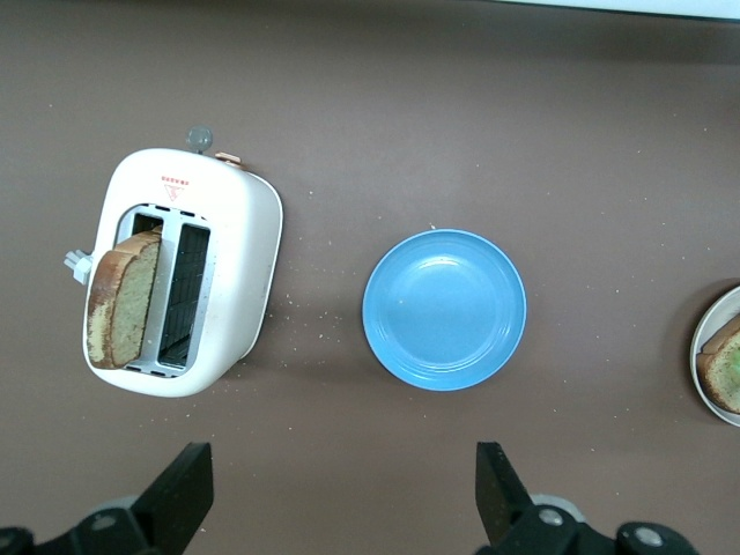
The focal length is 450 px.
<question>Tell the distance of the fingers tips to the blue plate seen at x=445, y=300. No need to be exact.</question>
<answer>approximately 16 in</answer>
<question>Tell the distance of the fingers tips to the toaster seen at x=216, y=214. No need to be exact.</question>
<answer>approximately 11 in</answer>
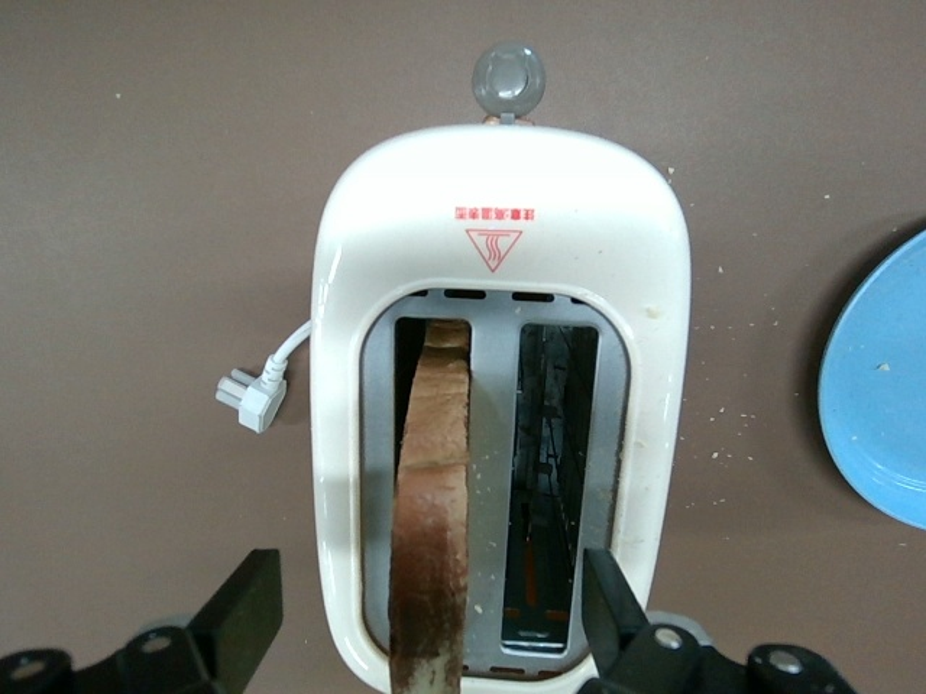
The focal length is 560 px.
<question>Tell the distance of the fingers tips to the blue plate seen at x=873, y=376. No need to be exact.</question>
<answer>approximately 12 in</answer>
